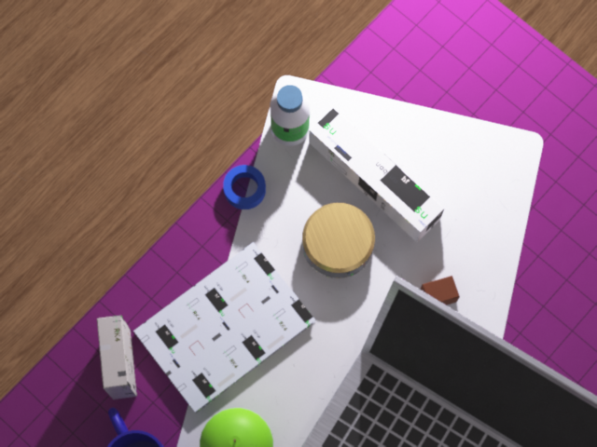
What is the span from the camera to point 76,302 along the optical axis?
2.403 m

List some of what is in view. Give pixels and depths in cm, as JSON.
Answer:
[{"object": "box", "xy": [117, 358], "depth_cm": 140.9}, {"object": "book", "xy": [224, 327], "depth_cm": 148.9}]

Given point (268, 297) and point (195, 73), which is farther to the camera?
point (195, 73)

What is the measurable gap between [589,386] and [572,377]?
0.022m

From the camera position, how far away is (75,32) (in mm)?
2560

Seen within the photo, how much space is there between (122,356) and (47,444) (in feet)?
0.495

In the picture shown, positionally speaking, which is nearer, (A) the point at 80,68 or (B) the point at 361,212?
(B) the point at 361,212

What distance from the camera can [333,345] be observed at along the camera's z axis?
149.6 cm

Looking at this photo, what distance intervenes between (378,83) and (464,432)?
44.1 cm

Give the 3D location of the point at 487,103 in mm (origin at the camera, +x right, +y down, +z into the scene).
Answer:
(232, -147, 1582)

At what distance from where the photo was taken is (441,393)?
145.2cm

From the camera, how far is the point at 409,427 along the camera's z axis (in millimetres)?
1457

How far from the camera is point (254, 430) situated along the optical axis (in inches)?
55.02

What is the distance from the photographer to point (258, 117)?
250.9 cm

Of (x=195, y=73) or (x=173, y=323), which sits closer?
(x=173, y=323)

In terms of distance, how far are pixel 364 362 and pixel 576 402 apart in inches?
10.63

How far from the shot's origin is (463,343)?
134.0 cm

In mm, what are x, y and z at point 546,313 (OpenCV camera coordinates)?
(290, 105, 1508)
